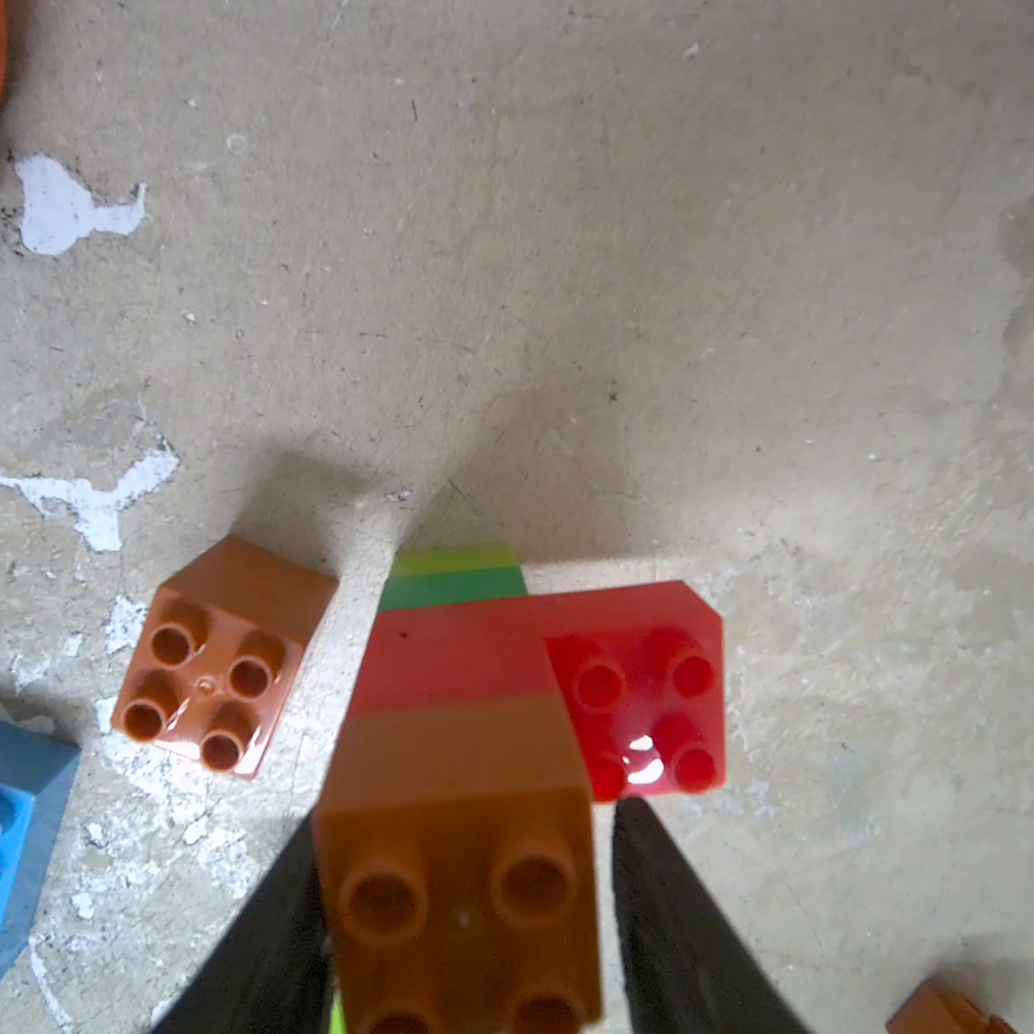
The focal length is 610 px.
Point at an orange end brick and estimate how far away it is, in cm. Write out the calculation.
Position in the image: (233, 615)
Edges: (145, 621), (292, 684)
Size in pixels = sqrt((292 - 145)^2 + (684 - 621)^2) = 160 px
Physical size ≈ 3.1 cm
Depth = focal length * physical size / size in pixels = 610 * 3.1 / 160 = 11.8 cm
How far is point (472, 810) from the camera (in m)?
0.068
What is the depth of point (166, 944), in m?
0.179
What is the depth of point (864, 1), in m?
0.145
